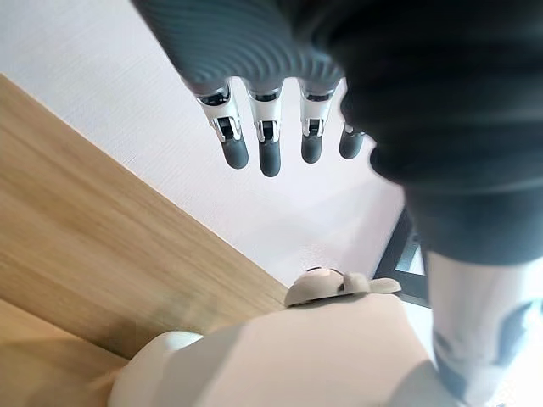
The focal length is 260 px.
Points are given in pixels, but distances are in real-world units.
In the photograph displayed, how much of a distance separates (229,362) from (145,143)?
123 mm

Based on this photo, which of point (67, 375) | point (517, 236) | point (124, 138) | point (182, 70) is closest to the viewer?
point (517, 236)

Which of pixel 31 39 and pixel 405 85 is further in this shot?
pixel 31 39

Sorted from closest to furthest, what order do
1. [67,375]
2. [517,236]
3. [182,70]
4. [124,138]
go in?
[517,236] → [182,70] → [67,375] → [124,138]

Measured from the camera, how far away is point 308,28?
5.6cm

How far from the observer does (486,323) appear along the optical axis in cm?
5.1

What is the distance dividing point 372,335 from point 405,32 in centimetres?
7.5

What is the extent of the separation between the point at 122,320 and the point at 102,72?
0.128m

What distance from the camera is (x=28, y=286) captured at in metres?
0.109

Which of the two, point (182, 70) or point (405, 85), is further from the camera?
point (182, 70)

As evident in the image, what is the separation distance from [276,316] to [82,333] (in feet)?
0.327

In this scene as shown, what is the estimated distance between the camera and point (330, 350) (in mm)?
70

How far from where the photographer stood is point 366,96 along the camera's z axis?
0.177ft

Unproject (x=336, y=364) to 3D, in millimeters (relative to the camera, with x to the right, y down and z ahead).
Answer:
(15, 40, 67)

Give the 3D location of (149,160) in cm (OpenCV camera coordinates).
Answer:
(-7.2, -2.8, 14.3)

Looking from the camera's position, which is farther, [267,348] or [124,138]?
[124,138]

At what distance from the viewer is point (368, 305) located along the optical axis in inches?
3.33

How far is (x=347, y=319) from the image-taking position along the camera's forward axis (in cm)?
7.8

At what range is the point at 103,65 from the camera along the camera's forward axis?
5.30 inches

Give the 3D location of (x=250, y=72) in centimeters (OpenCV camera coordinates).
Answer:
(-0.8, -3.9, 7.2)

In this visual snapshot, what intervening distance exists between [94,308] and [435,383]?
13.9 centimetres

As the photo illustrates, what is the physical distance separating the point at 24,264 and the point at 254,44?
5.14 inches

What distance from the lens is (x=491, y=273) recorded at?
50 millimetres
